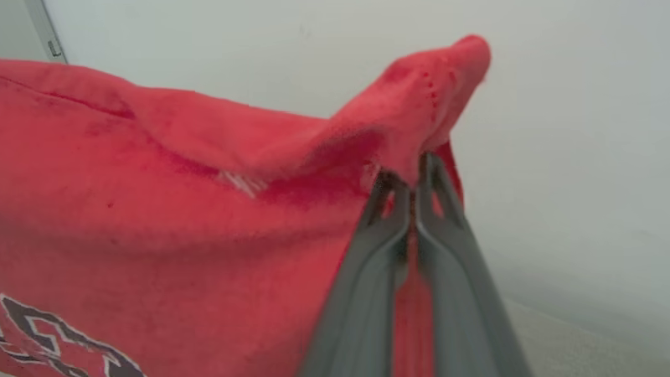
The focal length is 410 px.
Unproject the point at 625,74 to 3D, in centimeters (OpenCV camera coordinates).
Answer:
(35.1, -13.8, 42.8)

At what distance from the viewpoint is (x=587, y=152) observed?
0.506m

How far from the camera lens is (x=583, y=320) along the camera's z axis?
671 mm

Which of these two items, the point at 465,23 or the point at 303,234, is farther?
the point at 465,23

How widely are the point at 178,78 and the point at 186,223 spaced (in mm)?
767

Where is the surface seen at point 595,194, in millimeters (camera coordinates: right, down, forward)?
(373, 11, 535)

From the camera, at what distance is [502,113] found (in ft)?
1.760

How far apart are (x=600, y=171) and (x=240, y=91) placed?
2.005ft

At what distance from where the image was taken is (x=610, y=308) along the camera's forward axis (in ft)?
2.076

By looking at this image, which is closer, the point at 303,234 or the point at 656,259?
the point at 303,234

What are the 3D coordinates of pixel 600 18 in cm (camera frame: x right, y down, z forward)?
(30.8, -19.8, 40.8)

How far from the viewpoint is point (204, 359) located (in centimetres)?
16.7

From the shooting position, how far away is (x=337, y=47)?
1.993 ft

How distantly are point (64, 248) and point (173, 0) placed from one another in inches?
26.81

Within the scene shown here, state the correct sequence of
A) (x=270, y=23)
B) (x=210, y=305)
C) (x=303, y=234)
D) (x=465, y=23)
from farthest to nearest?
1. (x=270, y=23)
2. (x=465, y=23)
3. (x=210, y=305)
4. (x=303, y=234)

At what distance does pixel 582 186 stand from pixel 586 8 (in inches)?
9.93

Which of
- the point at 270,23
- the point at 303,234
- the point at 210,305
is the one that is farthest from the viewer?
the point at 270,23

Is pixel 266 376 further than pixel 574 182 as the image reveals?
No

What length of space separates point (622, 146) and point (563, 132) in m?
0.078

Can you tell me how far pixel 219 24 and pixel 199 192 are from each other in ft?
2.118

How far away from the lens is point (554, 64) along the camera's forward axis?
1.521 feet

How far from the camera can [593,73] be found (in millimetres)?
446

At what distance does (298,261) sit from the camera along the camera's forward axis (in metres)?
0.129
